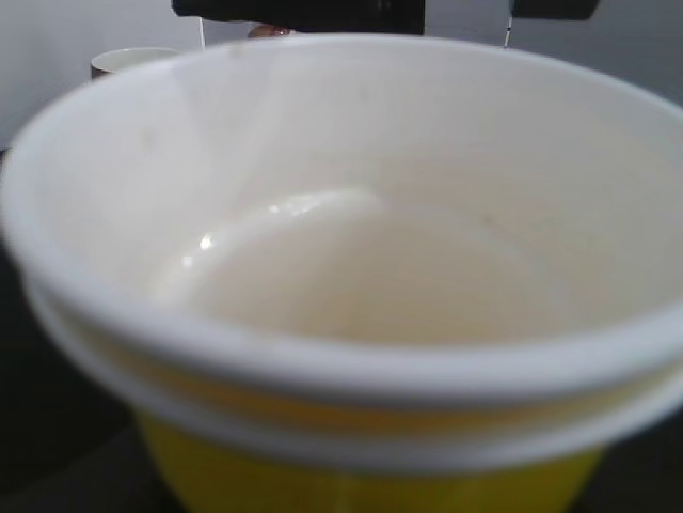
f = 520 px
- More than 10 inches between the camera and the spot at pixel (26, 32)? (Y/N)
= Y.
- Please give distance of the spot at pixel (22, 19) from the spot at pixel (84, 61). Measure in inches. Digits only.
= 3.0
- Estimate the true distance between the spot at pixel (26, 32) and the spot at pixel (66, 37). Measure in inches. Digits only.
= 1.7
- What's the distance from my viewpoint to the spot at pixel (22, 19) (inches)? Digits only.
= 19.0
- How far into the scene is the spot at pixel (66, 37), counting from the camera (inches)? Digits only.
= 20.8
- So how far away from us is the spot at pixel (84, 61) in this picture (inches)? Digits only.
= 21.7
